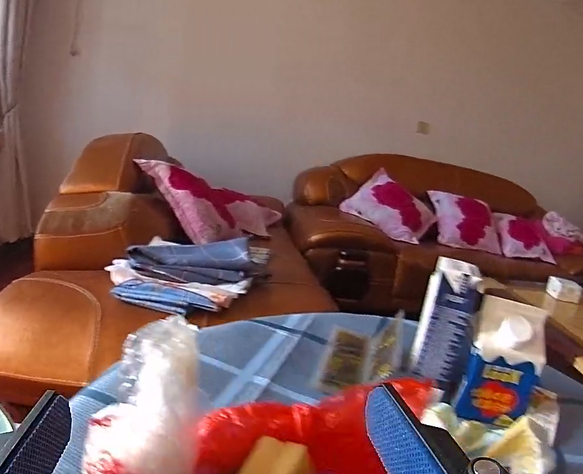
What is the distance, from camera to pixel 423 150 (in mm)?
2816

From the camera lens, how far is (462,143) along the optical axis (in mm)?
2846

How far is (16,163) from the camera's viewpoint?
2101mm

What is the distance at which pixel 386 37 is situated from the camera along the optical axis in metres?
2.614

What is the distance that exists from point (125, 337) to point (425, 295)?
4.984ft

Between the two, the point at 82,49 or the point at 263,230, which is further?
the point at 82,49

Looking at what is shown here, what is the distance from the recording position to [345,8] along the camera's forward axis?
2523 mm

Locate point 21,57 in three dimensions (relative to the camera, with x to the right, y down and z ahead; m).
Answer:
(-1.678, -1.260, 1.978)

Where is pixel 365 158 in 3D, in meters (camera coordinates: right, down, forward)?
(0.497, -0.514, 2.559)

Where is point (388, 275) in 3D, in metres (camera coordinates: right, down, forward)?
(0.481, 0.178, 1.920)

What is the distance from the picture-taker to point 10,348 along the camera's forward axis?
2.416 ft

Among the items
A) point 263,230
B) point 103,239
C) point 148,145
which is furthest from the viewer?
point 263,230

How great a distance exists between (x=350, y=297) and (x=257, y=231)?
55.0 centimetres

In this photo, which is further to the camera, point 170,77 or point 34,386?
point 170,77

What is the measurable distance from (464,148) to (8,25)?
10.822ft

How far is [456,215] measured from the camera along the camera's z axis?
2.308 m

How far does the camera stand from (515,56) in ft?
9.141

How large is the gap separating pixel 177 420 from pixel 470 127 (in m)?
3.203

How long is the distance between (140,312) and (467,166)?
2750mm

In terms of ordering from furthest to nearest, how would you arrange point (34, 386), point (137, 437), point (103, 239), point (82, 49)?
point (82, 49)
point (103, 239)
point (34, 386)
point (137, 437)

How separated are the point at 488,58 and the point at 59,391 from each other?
11.456ft

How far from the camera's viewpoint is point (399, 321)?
1.298ft

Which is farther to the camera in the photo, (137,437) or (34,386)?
(34,386)
